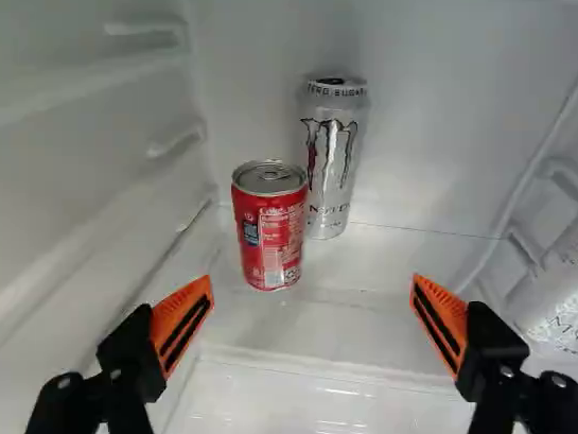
Give me the range from the camera to the red can at x=269, y=227. Reply in plain English.

18.0 cm.

Out of the tall silver can at x=330, y=161 and the surface at x=401, y=291, which one is the farther away? Reply in plain English.

The surface at x=401, y=291.

Let me check the distance from the tall silver can at x=330, y=161 to the surface at x=37, y=66. Reply in plain English.

roughly 18.5 cm

